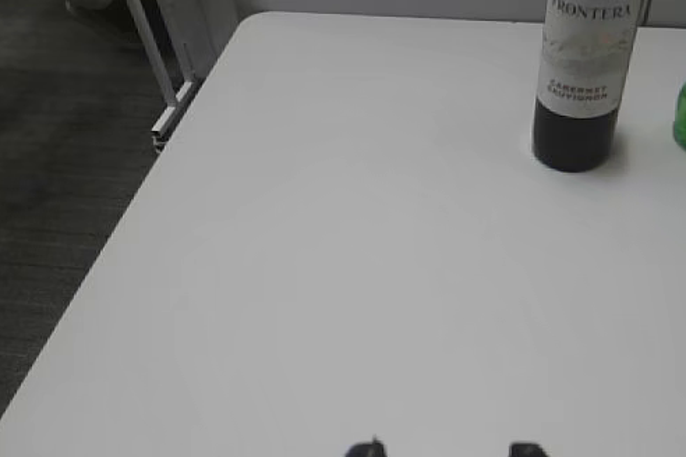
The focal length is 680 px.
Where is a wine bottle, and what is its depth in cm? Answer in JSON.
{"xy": [583, 82], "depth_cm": 45.2}
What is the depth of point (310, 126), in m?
0.582
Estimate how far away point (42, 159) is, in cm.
177.8
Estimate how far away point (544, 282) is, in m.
0.453
